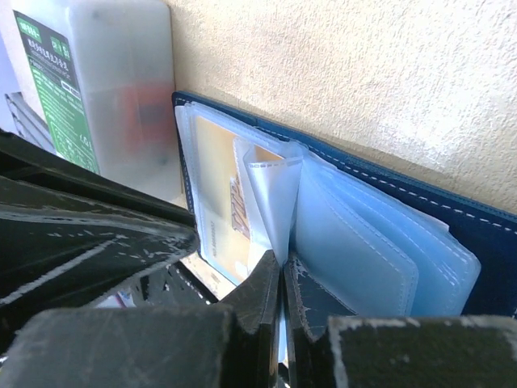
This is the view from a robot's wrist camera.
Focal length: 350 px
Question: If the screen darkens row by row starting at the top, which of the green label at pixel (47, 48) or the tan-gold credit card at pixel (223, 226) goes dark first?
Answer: The green label

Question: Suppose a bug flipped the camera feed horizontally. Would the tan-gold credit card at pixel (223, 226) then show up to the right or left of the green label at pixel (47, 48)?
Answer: Left

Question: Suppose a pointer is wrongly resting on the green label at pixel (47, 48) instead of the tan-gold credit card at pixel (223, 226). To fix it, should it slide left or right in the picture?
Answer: Right

